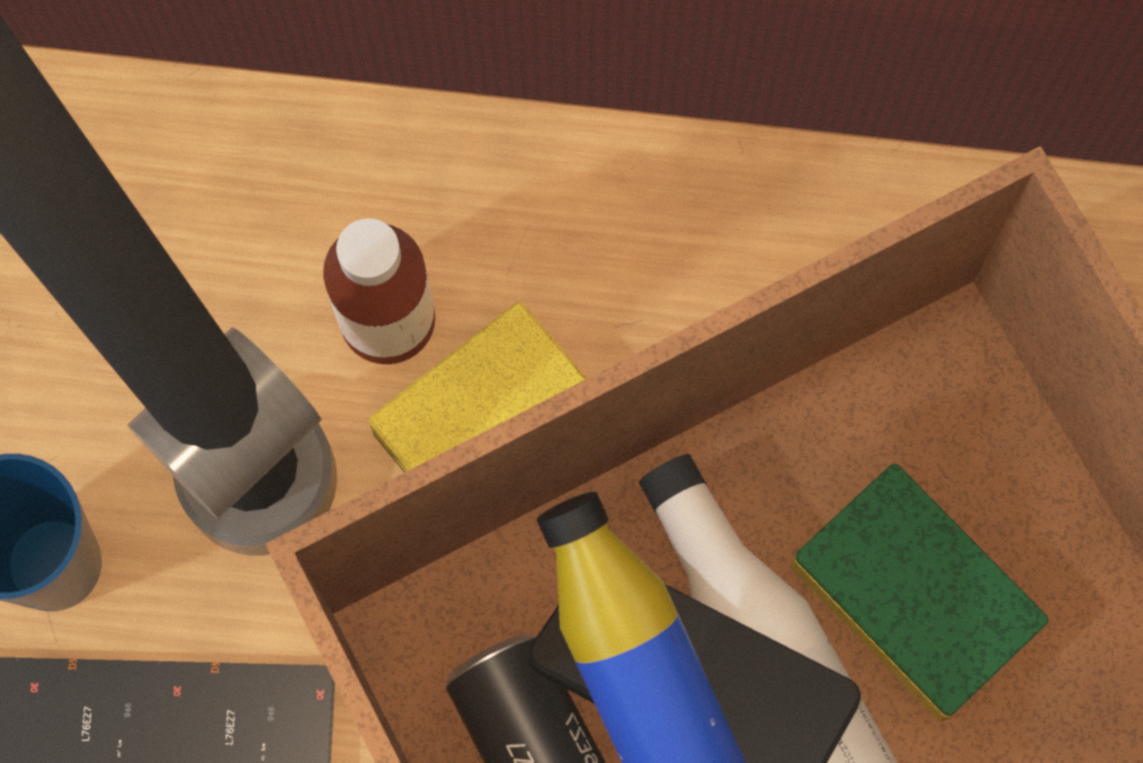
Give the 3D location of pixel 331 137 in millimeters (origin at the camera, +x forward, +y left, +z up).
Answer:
(1243, 131, 133)

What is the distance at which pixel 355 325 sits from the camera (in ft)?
3.761

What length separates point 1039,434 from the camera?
1195 mm

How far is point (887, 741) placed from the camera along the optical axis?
3.787 feet

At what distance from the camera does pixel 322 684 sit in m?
1.150

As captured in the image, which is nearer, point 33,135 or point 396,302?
point 33,135

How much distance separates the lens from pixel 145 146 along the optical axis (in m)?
1.242

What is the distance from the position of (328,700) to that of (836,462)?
0.289 meters

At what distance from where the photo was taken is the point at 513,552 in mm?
1180

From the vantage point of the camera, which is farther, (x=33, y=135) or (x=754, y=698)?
(x=754, y=698)

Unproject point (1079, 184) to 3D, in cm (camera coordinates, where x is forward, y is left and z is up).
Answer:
(123.5, -27.5, 10.6)

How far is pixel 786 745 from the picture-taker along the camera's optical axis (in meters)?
1.067

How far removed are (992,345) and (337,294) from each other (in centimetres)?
34.9

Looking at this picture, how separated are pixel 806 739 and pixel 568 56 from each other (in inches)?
27.49

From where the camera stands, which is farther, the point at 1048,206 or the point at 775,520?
the point at 775,520

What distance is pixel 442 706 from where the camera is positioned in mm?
1159

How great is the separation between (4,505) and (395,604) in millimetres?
203
